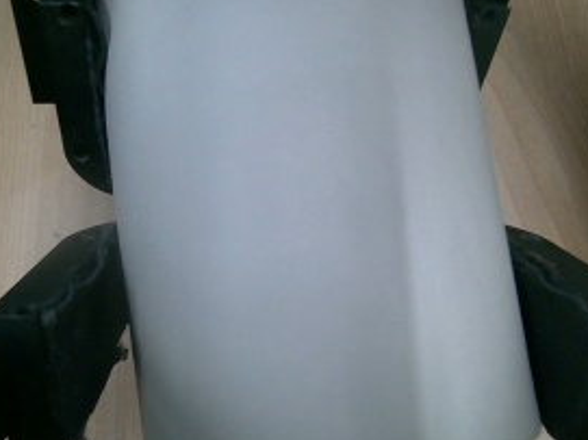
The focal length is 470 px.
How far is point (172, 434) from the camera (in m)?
0.066
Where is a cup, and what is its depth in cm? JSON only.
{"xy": [304, 235], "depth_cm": 6.2}
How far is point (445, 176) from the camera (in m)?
0.066
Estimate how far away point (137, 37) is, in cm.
6.8
